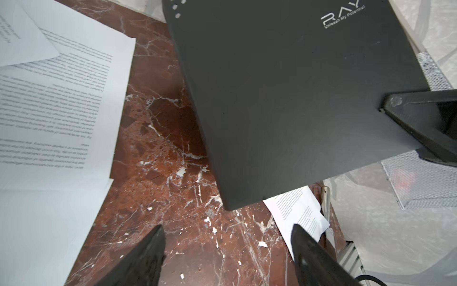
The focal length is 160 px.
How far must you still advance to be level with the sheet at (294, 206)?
11.0 inches.
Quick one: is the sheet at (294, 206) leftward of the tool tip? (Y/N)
N.
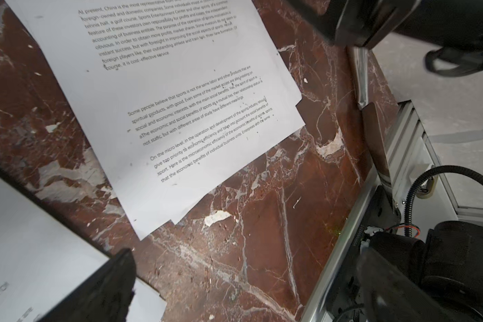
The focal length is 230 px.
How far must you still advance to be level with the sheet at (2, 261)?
1.2 inches.
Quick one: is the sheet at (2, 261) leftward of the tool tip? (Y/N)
Y.
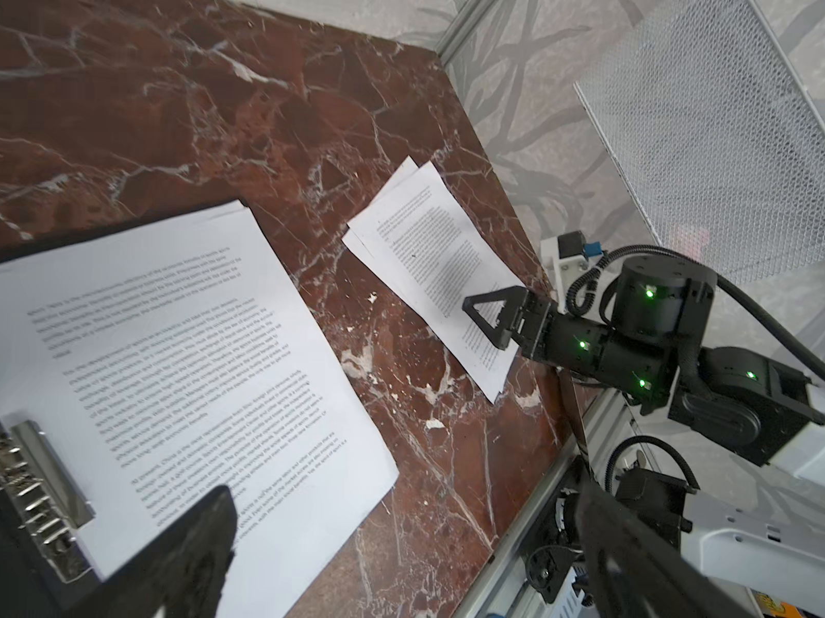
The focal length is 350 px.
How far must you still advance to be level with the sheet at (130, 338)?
6.7 inches.
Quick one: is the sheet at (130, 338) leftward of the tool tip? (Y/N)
Y.
